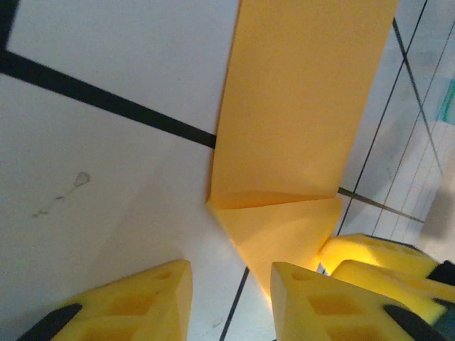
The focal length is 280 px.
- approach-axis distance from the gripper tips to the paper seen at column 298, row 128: 4.6 centimeters
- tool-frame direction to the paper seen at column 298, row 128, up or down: Up
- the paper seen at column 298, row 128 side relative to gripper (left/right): Right
